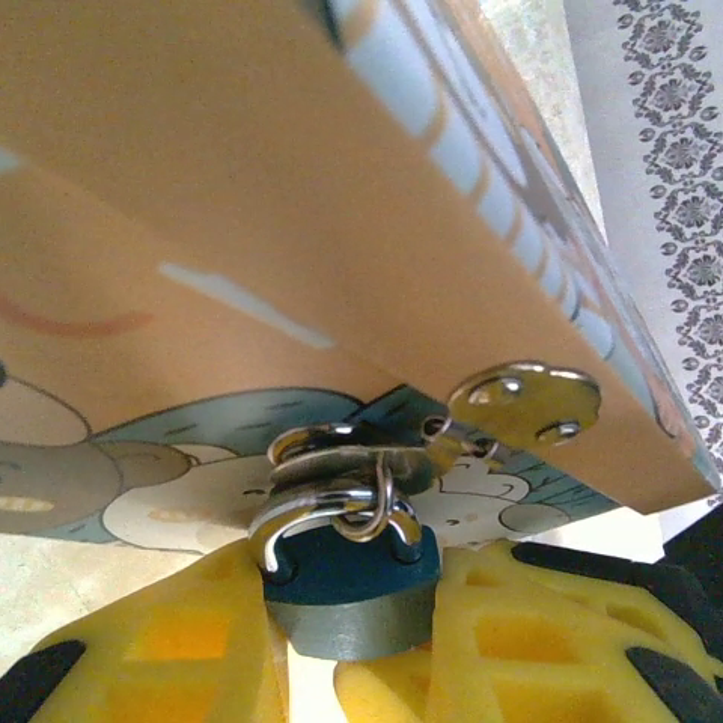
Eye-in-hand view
Question: Give the depth of the padlock at pixel (347, 601) relative to the camera. Roughly is fine. Answer in a sentence.
Answer: The photo places the padlock at pixel (347, 601) at a depth of 74 millimeters.

Question: Quick check: the padlock at pixel (347, 601) wider than 40 millimeters?
Answer: no

